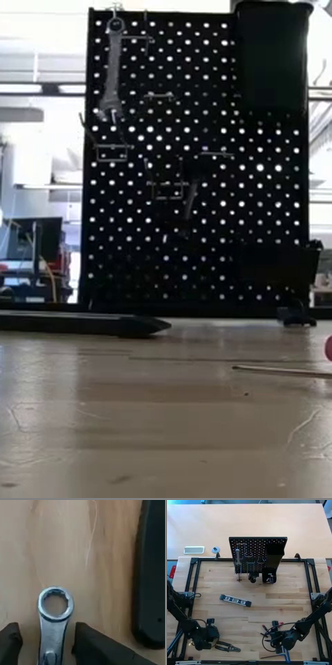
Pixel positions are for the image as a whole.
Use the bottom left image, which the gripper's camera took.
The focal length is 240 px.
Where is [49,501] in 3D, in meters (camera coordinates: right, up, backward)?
(-0.015, 0.036, -0.108)

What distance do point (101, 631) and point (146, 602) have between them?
0.022 metres

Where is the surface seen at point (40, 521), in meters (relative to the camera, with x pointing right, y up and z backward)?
(-0.019, 0.027, -0.106)

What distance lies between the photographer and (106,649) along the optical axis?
0.267 ft

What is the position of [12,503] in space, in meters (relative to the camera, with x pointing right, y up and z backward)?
(-0.031, 0.036, -0.105)

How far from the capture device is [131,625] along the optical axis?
0.341 ft

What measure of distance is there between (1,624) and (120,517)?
70mm

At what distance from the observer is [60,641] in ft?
0.308

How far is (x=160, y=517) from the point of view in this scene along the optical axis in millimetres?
115

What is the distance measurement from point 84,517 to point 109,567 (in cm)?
2.5

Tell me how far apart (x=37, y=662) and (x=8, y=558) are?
4.5cm

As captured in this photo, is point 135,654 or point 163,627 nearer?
point 135,654

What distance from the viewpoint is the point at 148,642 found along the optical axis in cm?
10.3

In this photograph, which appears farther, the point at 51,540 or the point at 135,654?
the point at 51,540

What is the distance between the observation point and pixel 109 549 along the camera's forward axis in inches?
4.29

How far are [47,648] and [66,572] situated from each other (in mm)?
32

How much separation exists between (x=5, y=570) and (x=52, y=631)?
0.106 ft

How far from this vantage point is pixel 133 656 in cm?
7.7

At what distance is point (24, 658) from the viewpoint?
9.3 centimetres

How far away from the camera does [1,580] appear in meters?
0.097

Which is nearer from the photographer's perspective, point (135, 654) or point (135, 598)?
point (135, 654)
